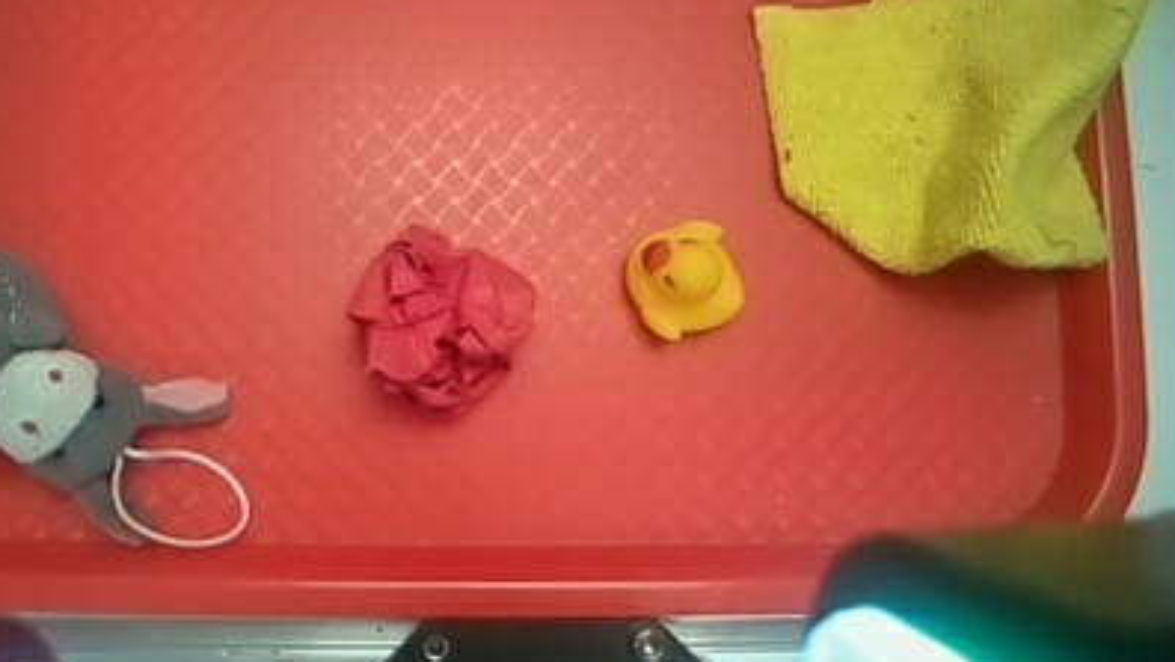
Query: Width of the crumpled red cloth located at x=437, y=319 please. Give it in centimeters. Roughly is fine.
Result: 5
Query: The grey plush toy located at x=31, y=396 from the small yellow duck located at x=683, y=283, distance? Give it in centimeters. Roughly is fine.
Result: 19
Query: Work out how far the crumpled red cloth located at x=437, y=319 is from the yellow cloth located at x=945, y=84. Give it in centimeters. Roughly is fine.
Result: 17
